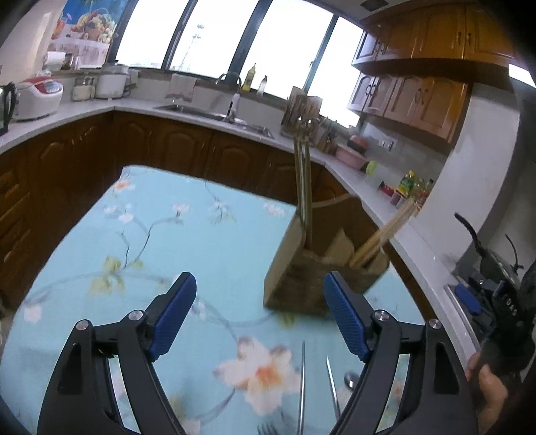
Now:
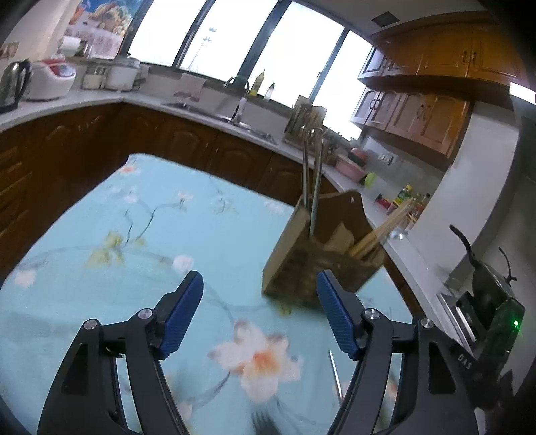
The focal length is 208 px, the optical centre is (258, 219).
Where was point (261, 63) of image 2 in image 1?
[251, 57]
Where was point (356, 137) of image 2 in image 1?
[354, 124]
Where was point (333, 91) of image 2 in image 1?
[328, 80]
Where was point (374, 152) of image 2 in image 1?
[373, 138]
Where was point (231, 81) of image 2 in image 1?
[223, 78]
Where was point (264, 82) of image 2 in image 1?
[256, 76]
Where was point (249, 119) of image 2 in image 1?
[244, 114]
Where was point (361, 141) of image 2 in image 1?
[359, 127]
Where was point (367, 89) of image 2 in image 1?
[362, 75]
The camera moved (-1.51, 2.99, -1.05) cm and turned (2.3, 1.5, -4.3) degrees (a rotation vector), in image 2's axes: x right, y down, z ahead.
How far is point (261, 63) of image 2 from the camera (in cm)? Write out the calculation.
Match in image 1: (251, 57)
Lens distortion: too large to triangulate
Estimated depth ~ 146.8 cm
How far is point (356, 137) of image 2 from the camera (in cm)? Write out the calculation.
Match in image 1: (354, 124)
Lens distortion: too large to triangulate
Estimated depth ~ 181.6 cm
